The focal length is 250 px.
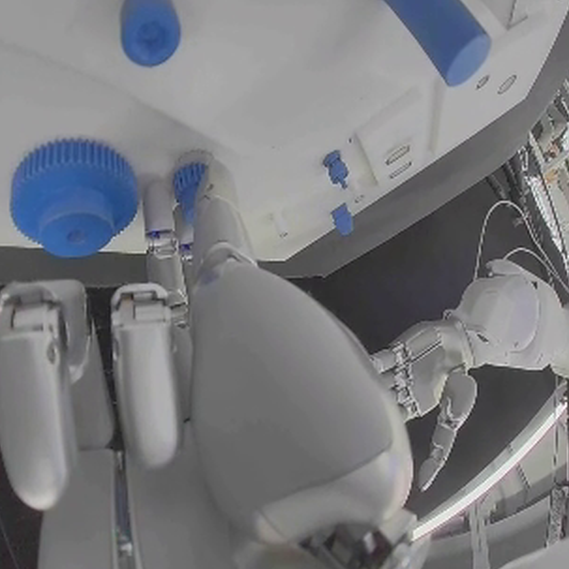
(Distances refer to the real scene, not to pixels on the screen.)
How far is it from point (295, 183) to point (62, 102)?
0.499ft

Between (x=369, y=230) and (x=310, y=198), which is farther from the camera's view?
(x=369, y=230)

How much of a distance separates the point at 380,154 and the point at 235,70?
14.6cm

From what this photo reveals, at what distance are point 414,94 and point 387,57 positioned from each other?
4.7 cm

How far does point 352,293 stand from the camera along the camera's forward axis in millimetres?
989

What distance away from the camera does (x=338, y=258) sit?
1.975 feet

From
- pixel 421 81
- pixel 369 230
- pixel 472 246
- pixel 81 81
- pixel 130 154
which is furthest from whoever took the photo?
pixel 472 246

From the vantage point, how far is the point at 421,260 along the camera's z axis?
34.14 inches

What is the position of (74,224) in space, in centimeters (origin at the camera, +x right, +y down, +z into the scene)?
(-8.8, -1.9, 8.2)

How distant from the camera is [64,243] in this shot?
0.087 metres

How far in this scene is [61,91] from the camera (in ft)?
0.180

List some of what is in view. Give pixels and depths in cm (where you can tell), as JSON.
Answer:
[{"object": "short peg", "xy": [149, 21]}, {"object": "gear", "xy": [74, 194], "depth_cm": 7.7}, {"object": "long cylinder", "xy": [429, 10]}]

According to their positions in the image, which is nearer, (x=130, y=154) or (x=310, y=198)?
(x=130, y=154)

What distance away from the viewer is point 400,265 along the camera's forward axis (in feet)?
2.966

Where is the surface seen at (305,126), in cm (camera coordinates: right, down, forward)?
(1.3, -6.9, 12.9)

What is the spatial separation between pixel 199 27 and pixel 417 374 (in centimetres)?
34.7

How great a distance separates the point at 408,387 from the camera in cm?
30.1

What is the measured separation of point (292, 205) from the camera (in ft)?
0.704
